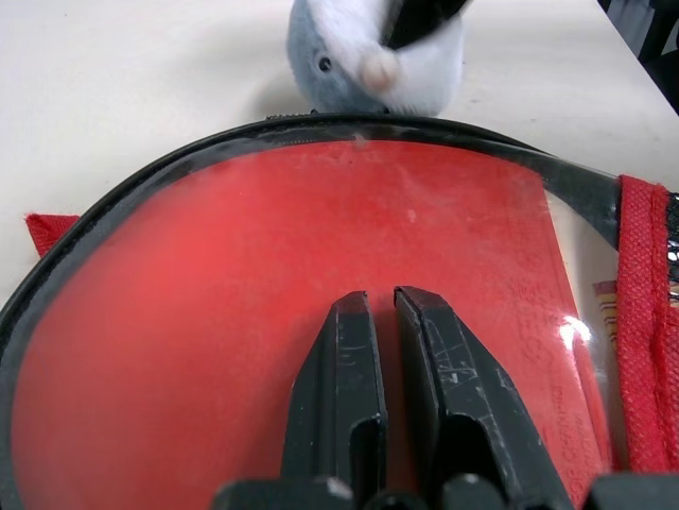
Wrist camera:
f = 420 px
### What distance separates the surface at (17,487) from the surface at (599,276)?
Estimated: 0.145 meters.

### Along the viewing direction, how far away is the surface at (400,287)?
Somewhere near 0.107 meters.

### Guess how far the surface at (384,176) is from the lens.
Estimated at 0.142 meters.

### In this picture, how far from the camera is the surface at (396,71)?
Roughly 0.151 meters.

### Which one is less deep in the scene, the surface at (645,304) or the surface at (17,487)?
The surface at (17,487), I think.

### At what distance from the camera does the surface at (599,276) appear?
0.114 meters.

